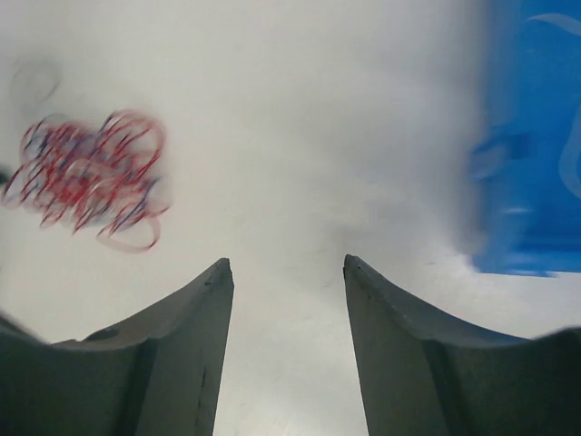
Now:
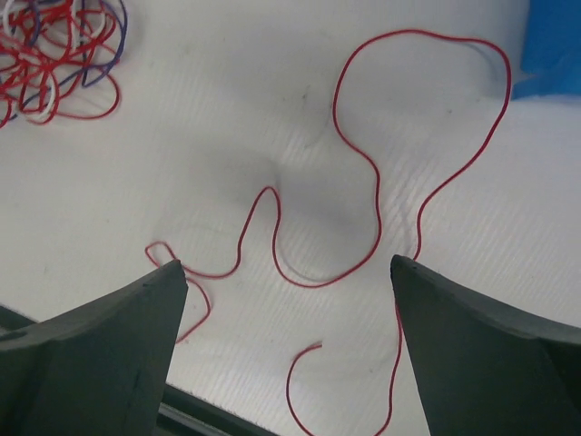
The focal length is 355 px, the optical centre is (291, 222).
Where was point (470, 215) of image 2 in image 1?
hidden
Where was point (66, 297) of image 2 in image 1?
hidden
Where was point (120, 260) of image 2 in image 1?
hidden
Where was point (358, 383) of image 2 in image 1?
out of view
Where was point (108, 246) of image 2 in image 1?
hidden
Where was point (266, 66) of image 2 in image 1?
[291, 232]
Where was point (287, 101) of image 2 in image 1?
[306, 255]
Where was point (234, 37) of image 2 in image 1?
[269, 214]
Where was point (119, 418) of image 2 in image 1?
on the gripper
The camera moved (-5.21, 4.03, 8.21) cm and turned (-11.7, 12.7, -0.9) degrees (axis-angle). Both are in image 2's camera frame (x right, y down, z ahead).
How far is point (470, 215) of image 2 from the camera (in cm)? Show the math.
Same point in image 1: hidden, so can't triangulate
Estimated depth ≈ 22.2 cm
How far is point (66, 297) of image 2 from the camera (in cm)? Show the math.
Same point in image 1: hidden, so can't triangulate
Estimated depth ≈ 26.2 cm
